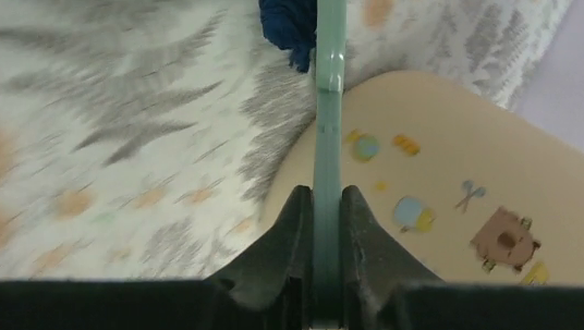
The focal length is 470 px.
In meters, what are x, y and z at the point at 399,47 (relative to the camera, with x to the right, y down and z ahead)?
(0.080, -0.088, 0.343)

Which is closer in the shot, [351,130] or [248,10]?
[248,10]

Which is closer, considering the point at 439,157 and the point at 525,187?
the point at 525,187

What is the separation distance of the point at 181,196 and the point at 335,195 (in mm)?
186

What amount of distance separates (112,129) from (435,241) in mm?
173

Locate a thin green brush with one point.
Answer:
(330, 31)

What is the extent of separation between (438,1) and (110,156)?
0.828 feet

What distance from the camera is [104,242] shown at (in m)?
0.275

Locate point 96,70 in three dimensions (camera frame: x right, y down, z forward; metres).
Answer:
(-0.084, -0.041, 0.207)

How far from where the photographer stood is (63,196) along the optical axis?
0.238 metres

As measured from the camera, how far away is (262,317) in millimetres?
46

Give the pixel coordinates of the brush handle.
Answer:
(329, 227)

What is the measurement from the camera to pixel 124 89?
222 mm

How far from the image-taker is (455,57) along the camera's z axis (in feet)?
1.346

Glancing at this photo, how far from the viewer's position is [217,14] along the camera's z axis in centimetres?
22.7

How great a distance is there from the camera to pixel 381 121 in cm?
29.8

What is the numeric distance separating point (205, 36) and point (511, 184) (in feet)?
0.585

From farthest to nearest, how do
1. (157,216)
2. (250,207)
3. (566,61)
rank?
(566,61) → (250,207) → (157,216)

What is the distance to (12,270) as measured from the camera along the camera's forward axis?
247 millimetres
